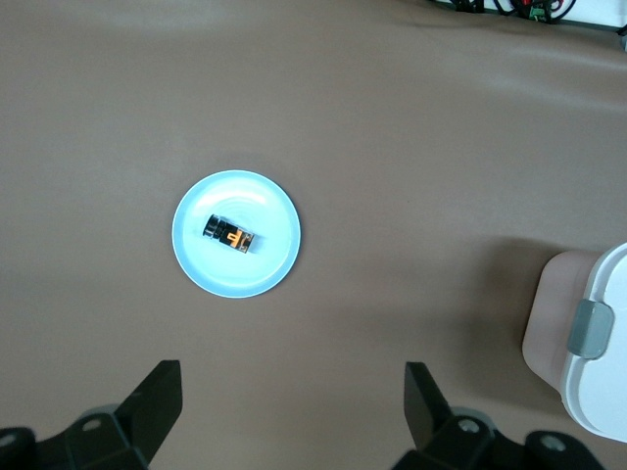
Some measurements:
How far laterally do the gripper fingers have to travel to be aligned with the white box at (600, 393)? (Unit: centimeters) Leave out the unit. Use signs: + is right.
+33.6
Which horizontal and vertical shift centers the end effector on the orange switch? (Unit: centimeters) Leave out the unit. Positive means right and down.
(-11.0, -3.7)
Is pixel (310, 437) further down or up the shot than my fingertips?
down
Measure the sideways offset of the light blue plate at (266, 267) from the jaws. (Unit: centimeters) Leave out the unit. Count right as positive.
-6.4
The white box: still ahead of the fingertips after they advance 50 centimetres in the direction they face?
nope
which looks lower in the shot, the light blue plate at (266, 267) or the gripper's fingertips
the gripper's fingertips
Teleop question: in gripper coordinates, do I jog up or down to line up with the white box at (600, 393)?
down
